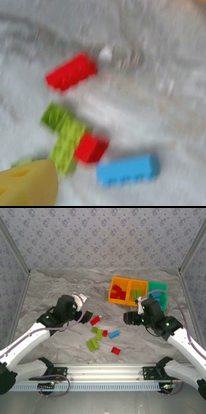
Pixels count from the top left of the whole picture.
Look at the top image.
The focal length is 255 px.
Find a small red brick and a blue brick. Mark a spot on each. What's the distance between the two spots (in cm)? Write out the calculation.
Small red brick: pixel (91, 147), depth ≈ 28.7 cm
Blue brick: pixel (126, 169), depth ≈ 26.6 cm
Offset across the image ≈ 4.5 cm
Depth offset = 28.7 - 26.6 = 2.1 cm
Distance = √(offset across the image² + depth offset²) = √(4.5² + 2.1²) = 5.0 cm
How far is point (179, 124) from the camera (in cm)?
29.1
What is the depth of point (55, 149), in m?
0.317
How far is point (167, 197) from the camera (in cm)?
27.4
